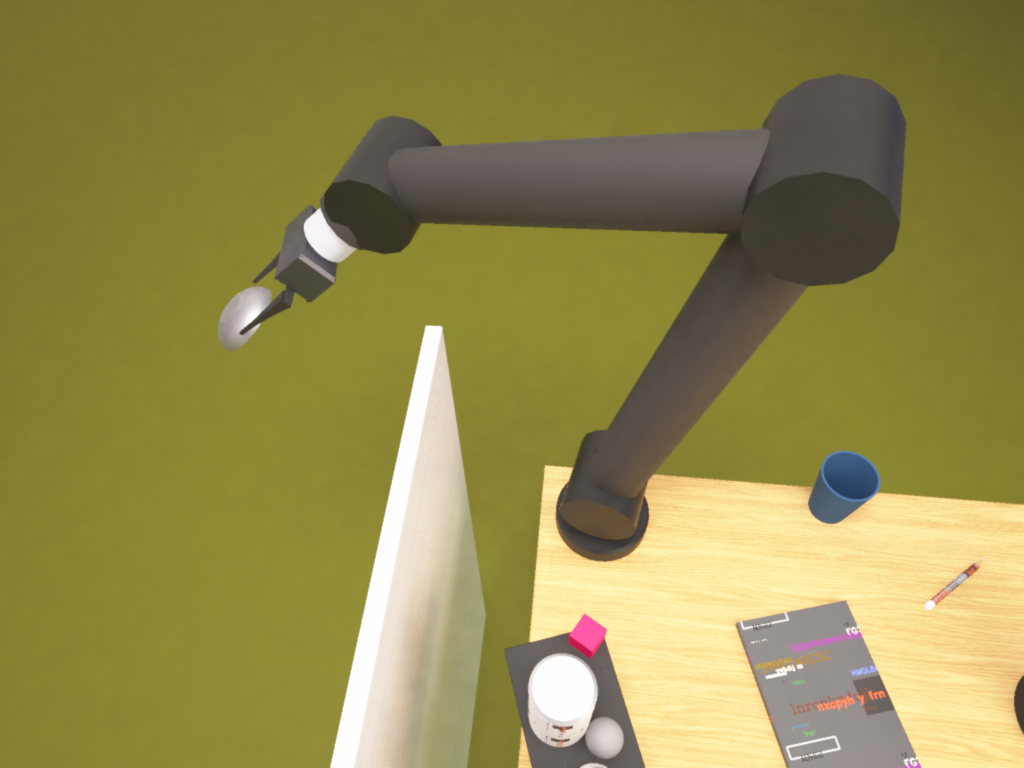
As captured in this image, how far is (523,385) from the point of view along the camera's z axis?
88.59 inches

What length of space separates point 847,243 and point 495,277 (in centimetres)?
201.9

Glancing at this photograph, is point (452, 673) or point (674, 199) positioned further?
point (452, 673)

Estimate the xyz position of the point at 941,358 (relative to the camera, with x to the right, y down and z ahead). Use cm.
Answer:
(130.1, -7.7, 227.7)

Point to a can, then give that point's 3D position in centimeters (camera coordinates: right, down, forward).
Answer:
(561, 699), at (4.7, 29.8, 70.9)

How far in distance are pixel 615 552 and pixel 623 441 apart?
0.256 meters

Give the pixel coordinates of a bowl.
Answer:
(241, 316)

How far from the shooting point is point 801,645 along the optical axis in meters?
0.999

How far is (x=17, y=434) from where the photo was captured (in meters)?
2.186

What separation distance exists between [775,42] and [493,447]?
2.326 m

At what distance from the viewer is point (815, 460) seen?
2.087m

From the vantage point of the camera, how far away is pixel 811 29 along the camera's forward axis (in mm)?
3301

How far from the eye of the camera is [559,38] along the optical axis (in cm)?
329.9

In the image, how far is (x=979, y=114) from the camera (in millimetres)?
2941

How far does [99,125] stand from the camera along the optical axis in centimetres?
300.9

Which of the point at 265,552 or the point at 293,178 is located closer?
the point at 265,552

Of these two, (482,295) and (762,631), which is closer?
(762,631)

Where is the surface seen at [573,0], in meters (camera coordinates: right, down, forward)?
(0.284, -1.772, 3.474)

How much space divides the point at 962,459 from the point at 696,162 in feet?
6.264
